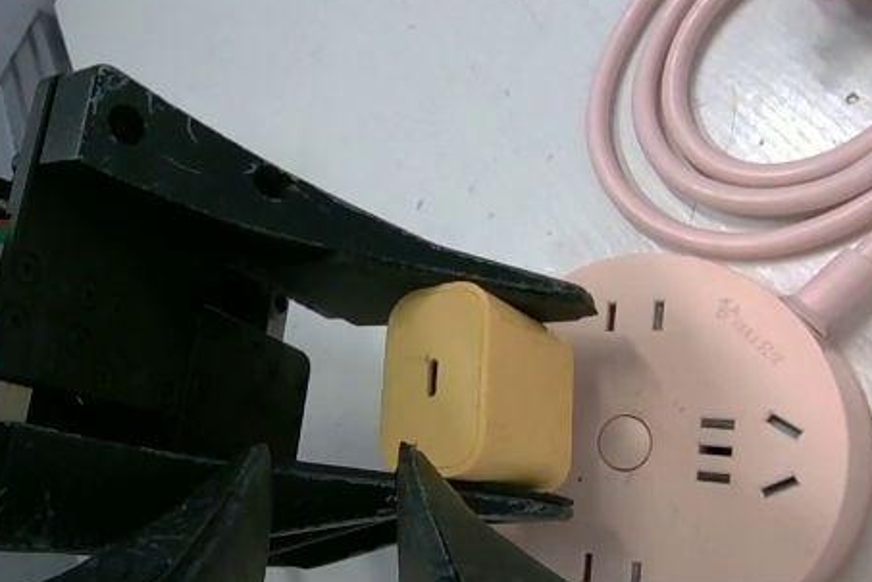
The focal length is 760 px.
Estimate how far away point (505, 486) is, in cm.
16.8
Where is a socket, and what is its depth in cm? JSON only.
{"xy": [724, 471], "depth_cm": 17.5}
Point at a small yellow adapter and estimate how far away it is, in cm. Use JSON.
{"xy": [478, 392], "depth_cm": 15.6}
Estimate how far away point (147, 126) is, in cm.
14.8
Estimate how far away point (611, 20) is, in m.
0.25
